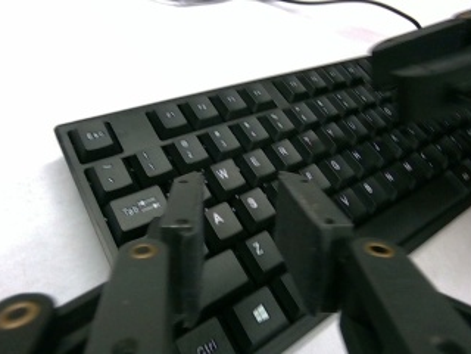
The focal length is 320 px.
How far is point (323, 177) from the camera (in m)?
0.164
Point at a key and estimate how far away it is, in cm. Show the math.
Location: (256, 320)
Edges: (234, 333), (279, 305)
Size in the image = sqrt((279 - 234)^2 + (333 - 305)^2) = 53 px
Actual size ≈ 2.0 cm
Distance = focal length * actual size / size in the image = 320 * 2.0 / 53 = 12.1 cm
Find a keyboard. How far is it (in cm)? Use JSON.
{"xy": [305, 121], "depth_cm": 18.3}
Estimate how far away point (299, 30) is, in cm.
28.7
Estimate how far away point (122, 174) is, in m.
0.136
